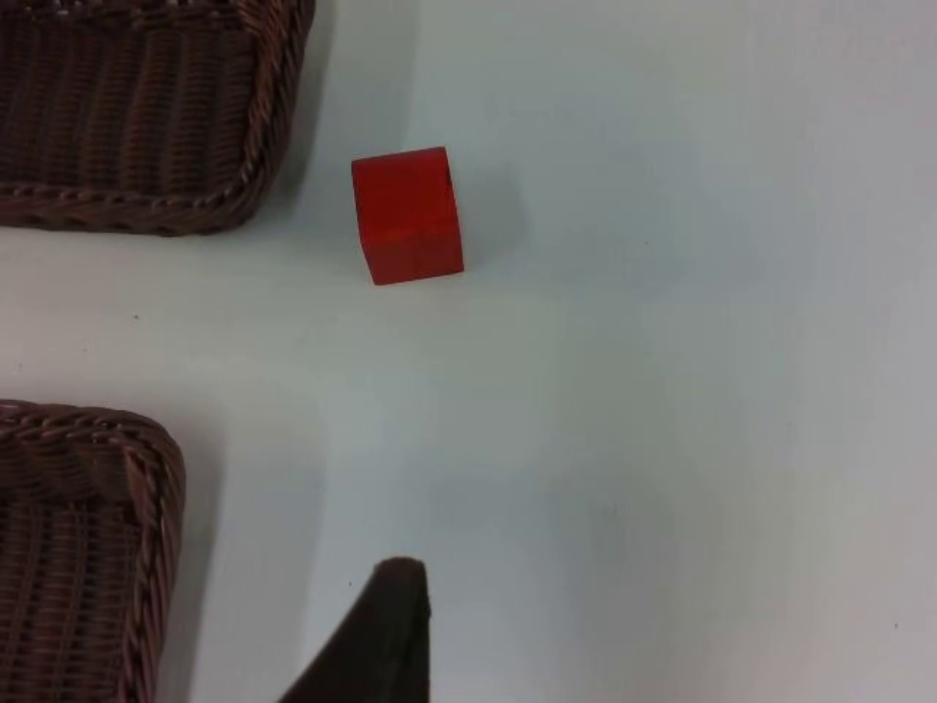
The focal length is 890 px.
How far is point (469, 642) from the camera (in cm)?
41.1
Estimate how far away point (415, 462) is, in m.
0.444
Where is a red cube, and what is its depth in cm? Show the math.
Pixel: (407, 214)
Edge pixels: (397, 154), (417, 278)
Size in pixels = √((417 − 397)² + (278 − 154)²) = 126 px
Actual size ≈ 6.5 cm
Depth = focal length × actual size ÷ size in pixels = 890 × 6.5 ÷ 126 = 45.9 cm
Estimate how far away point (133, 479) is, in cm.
39.7
